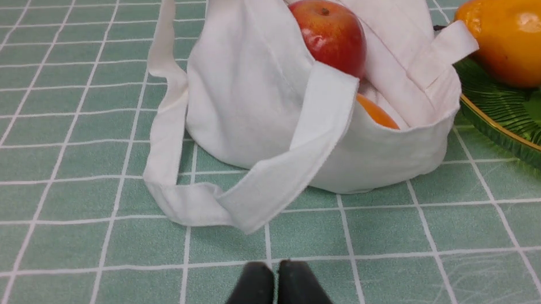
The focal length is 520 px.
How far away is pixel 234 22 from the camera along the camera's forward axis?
31.3 cm

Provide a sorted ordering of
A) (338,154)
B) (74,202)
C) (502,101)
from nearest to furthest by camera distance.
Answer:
1. (338,154)
2. (74,202)
3. (502,101)

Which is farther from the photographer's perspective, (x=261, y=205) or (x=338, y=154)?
(x=338, y=154)

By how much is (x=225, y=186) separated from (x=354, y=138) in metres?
0.106

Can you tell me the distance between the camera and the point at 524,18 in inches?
14.76

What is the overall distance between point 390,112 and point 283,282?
289mm

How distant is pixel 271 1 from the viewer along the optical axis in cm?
27.1

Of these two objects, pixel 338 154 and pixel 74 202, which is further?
pixel 74 202

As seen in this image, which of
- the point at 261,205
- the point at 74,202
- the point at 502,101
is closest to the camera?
the point at 261,205

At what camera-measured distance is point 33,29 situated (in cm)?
50.7

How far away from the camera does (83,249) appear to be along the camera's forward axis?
298 mm

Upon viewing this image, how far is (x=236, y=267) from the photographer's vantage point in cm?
28.7

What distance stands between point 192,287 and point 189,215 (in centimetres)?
3.9

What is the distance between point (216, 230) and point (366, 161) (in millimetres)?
98

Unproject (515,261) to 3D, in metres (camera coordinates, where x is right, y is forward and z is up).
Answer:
(0.136, 0.291, -0.061)

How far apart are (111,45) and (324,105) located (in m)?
0.307

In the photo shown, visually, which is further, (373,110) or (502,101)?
(502,101)

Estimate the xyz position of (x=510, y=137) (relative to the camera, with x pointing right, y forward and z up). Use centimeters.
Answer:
(14.4, 31.6, 0.9)

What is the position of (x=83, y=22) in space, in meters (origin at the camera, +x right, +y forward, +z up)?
(-0.184, 0.519, 0.128)

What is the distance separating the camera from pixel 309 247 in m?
0.298

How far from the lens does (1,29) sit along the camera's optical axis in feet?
1.663

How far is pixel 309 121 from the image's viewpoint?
237 mm

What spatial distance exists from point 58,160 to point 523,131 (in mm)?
327
